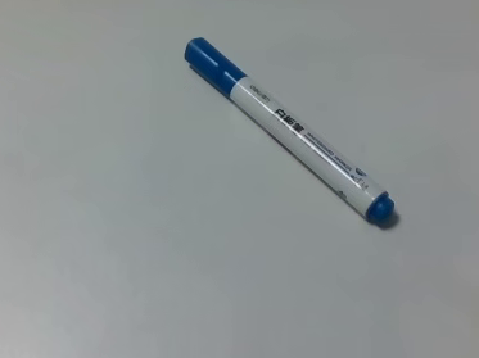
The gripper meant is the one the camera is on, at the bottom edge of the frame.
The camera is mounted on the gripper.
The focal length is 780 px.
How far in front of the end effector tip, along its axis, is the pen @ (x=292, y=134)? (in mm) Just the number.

255

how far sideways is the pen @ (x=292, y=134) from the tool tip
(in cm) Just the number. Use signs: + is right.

2.8

